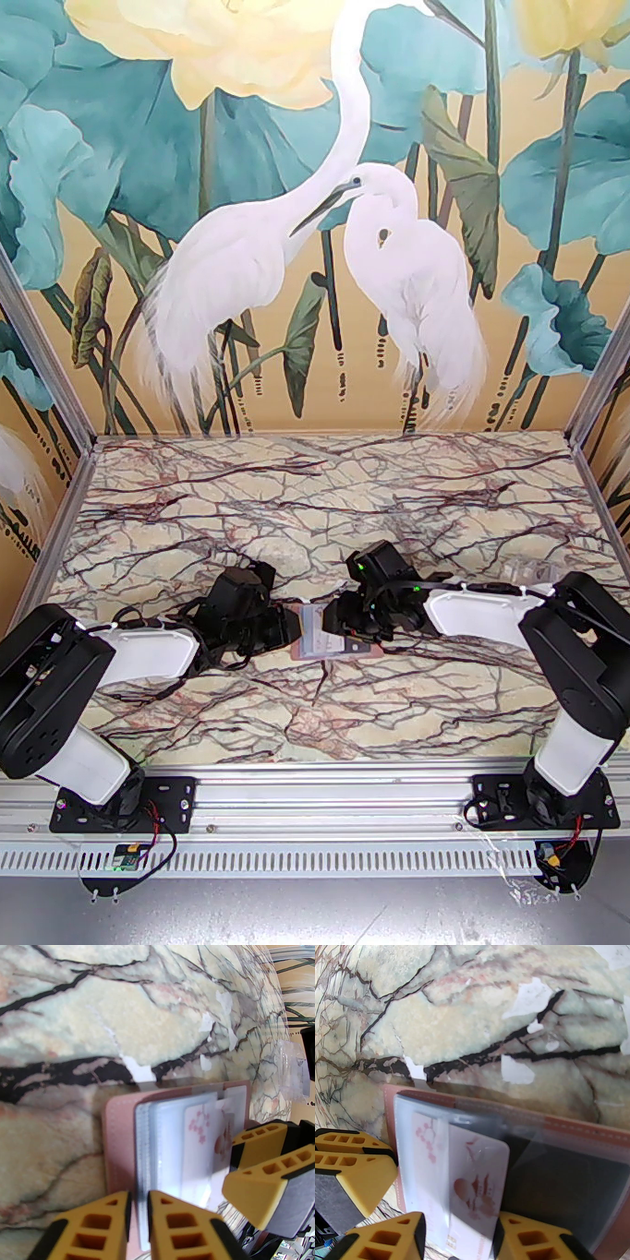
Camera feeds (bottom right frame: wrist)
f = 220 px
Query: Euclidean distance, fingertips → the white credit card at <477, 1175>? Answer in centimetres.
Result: 1.7 centimetres
